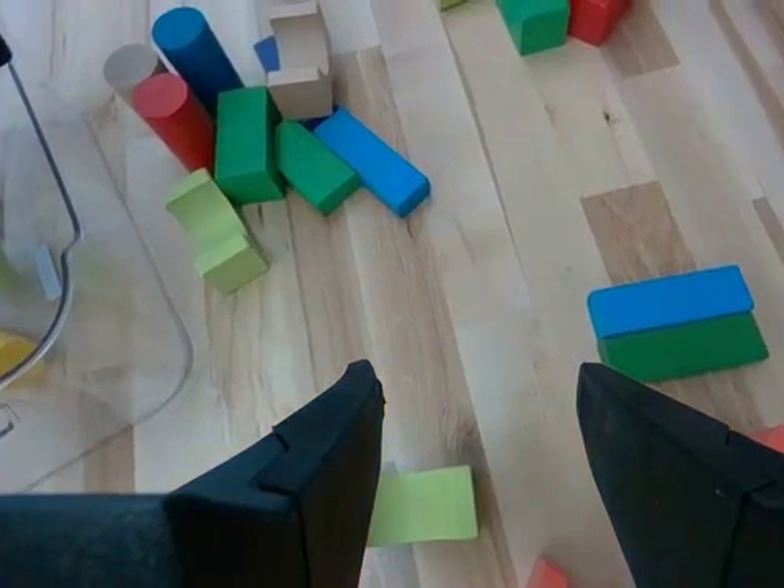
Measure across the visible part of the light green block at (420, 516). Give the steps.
Real span ~ 3.1 cm
Edge pixels: (417, 470), (422, 543)
Apparent span = sqrt((422 - 417)**2 + (543 - 470)**2) = 73 px
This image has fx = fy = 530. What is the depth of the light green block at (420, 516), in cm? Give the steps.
Distance = focal length * real span / apparent span = 530 * 3.1 / 73 = 22.5 cm
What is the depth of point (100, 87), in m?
0.359
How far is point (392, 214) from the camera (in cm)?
30.7
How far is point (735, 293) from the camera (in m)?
0.260
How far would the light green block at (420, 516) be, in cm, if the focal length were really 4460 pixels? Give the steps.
Distance = focal length * real span / apparent span = 4460 * 3.1 / 73 = 189.4 cm
